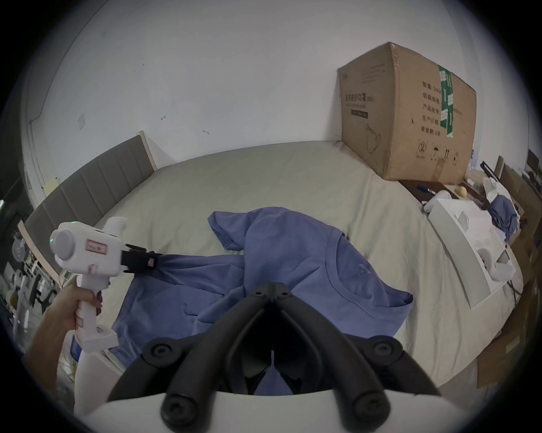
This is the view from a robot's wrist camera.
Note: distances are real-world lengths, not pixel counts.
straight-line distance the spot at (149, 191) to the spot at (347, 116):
119.8 cm
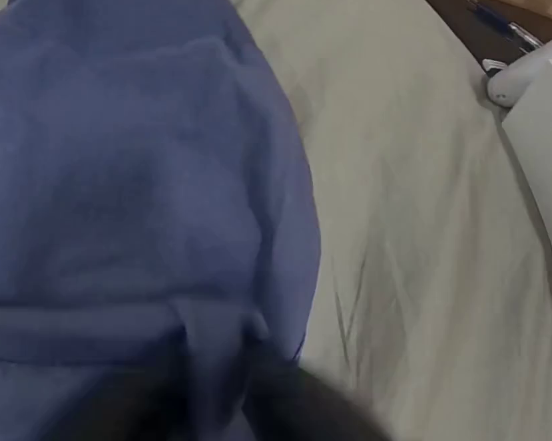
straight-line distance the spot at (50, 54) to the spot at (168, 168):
10.4 cm
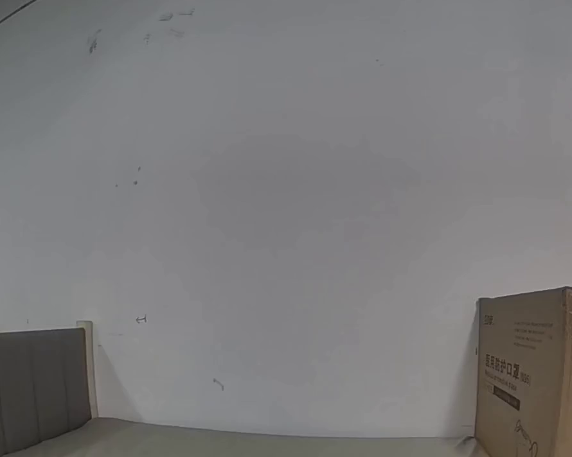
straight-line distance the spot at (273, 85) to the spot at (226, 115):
22.0 cm
